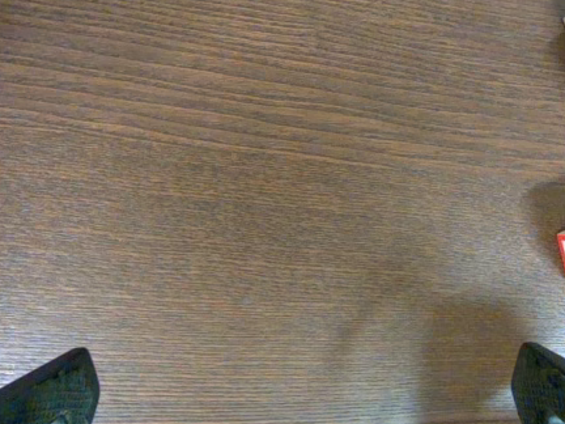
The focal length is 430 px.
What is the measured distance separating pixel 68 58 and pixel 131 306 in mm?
116

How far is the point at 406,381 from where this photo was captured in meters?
0.219

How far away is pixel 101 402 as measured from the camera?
208 mm

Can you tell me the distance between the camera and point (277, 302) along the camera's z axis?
210 mm

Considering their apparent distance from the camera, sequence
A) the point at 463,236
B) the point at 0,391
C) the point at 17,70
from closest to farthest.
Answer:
the point at 0,391 → the point at 17,70 → the point at 463,236

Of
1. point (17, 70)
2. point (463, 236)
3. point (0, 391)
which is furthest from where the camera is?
point (463, 236)

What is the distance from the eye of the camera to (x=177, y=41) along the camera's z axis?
197 mm

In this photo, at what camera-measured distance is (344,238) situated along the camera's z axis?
0.210 metres

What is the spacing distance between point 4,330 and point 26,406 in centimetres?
15.5

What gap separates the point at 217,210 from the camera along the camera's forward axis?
20.4 centimetres

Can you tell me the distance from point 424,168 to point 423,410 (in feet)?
0.423

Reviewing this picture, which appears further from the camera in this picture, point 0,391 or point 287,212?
point 287,212

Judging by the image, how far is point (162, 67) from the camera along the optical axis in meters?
0.197

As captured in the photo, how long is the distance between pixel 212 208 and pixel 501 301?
15.9 centimetres

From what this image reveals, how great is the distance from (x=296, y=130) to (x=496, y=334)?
0.499 feet

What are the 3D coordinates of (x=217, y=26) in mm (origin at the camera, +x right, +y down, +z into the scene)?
(-29, -85, 198)

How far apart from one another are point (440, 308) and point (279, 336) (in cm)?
8.5

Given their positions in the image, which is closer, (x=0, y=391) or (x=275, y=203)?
(x=0, y=391)

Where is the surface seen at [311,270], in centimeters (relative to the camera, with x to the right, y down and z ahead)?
(1.5, 2.9, 21.0)

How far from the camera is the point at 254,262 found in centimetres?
20.8

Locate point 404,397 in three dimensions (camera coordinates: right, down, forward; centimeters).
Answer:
(6.5, 9.8, 21.9)

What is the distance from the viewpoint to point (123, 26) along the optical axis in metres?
0.195
